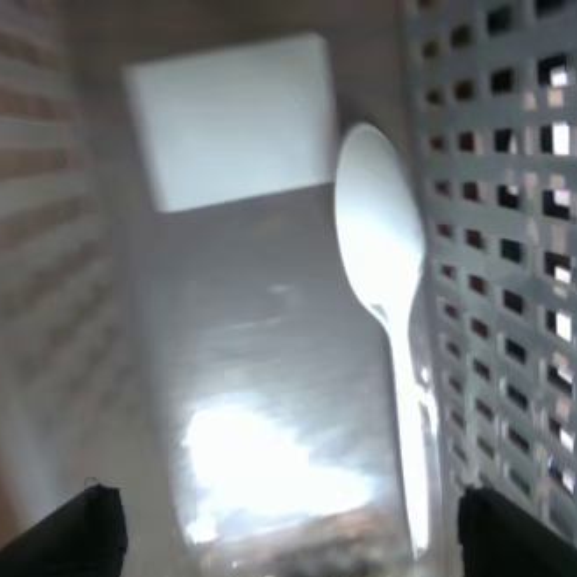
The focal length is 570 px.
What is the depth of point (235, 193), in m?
0.188
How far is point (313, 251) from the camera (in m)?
0.196
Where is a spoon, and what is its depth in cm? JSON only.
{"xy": [379, 228], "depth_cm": 19.6}
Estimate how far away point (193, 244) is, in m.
0.191
